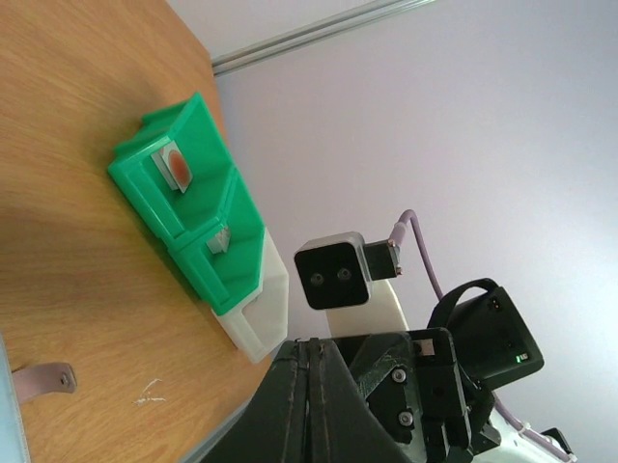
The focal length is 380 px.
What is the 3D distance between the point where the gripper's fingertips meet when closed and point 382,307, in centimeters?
14.3

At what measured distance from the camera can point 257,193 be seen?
0.816 meters

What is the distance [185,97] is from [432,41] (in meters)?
0.510

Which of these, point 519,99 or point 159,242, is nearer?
point 159,242

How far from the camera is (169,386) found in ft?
1.334

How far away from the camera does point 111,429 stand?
0.318m

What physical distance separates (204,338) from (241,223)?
18.9 centimetres

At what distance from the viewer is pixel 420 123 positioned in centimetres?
76.3

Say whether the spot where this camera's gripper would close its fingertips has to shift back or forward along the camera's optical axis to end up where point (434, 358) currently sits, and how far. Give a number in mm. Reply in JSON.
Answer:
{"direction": "forward", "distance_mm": 121}

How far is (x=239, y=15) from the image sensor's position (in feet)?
2.463

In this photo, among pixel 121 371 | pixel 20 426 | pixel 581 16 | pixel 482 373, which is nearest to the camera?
pixel 20 426

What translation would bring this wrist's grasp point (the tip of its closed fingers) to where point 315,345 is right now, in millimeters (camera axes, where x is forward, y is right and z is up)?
(-6, 2, 6)

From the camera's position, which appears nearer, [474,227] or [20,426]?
[20,426]

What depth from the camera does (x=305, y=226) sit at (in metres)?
0.788

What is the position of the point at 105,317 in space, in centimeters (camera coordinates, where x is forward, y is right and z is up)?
(34.4, -18.4, -8.2)

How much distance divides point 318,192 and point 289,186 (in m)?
0.064

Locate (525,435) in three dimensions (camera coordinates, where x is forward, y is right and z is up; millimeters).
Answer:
(369, 217, -204)

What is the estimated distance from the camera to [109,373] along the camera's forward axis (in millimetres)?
331

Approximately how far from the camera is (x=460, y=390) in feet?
0.703

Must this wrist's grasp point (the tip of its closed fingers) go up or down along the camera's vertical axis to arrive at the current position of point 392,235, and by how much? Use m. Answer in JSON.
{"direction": "up", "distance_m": 0.029}

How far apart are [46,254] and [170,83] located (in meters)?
0.394

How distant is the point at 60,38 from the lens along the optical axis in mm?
381

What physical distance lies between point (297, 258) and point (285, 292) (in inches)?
16.96

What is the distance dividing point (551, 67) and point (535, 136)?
0.138 metres

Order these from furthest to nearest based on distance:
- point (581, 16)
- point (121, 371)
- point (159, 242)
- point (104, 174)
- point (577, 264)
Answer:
point (581, 16) → point (577, 264) → point (159, 242) → point (104, 174) → point (121, 371)

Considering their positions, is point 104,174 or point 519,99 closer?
point 104,174

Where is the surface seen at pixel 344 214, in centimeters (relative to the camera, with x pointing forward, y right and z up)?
(77.5, 7.8, 2.9)
